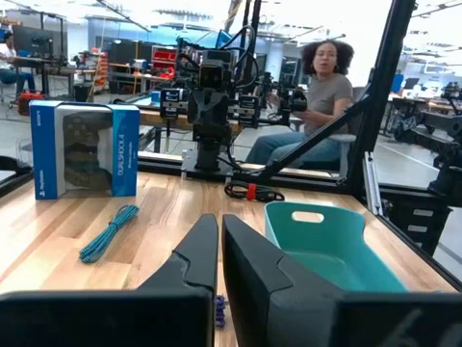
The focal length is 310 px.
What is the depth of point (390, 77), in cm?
65.7
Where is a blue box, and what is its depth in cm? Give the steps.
Pixel: (84, 133)
Edge pixels: (33, 149), (138, 149)
Span in pixels = 138 − 33 = 105 px
Actual span ≈ 17.5 cm
Distance = focal length × actual span ÷ span in pixels = 310 × 17.5 ÷ 105 = 51.7 cm
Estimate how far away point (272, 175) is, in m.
0.733
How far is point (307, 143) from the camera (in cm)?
70.5
